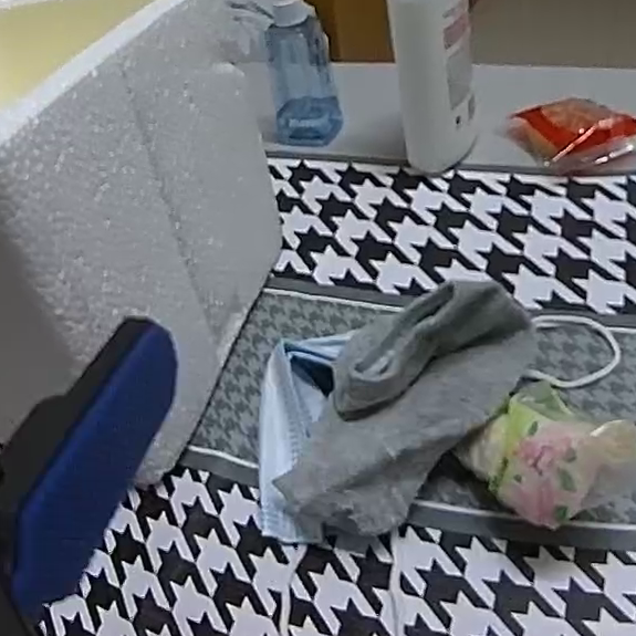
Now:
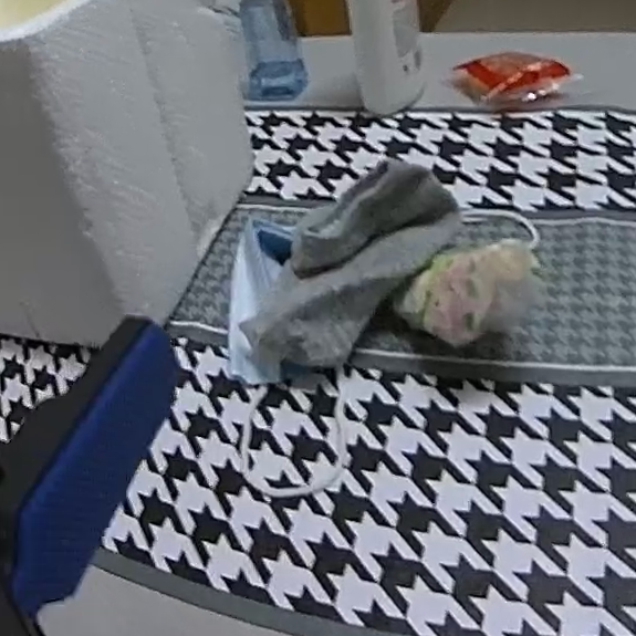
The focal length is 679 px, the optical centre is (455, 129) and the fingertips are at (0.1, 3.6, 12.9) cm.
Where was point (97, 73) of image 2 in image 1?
[83, 182]
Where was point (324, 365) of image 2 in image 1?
[377, 533]
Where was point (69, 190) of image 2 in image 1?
[54, 333]
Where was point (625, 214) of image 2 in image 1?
out of view
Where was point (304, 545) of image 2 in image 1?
out of view
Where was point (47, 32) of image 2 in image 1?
[9, 146]
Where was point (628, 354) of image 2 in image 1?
out of view
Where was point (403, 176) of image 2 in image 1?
[467, 298]
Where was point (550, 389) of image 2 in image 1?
out of view
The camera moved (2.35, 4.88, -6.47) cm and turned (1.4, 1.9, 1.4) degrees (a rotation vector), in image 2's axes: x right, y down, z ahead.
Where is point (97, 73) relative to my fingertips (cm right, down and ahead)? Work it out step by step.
Match in image 1: (83, 182)
Lens distortion: too large to triangulate
Depth ≈ 25.8 cm
Right of the camera ≈ -15.1 cm
Down from the camera ≈ -2.4 cm
Offset = (right, down, depth) - fingertips = (-15.1, -2.4, 25.8) - (0.1, 3.6, 12.9) = (-15.2, -6.0, 12.9) cm
Is that point where the fingertips would close? no
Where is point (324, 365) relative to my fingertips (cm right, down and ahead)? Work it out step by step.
Match in image 1: (377, 533)
Lens distortion: too large to triangulate
Depth ≈ 26.7 cm
Right of the camera ≈ -5.5 cm
Down from the camera ≈ 9.8 cm
Offset = (right, down, depth) - fingertips = (-5.5, 9.8, 26.7) - (0.1, 3.6, 12.9) = (-5.6, 6.2, 13.8) cm
Is that point where the fingertips would close? no
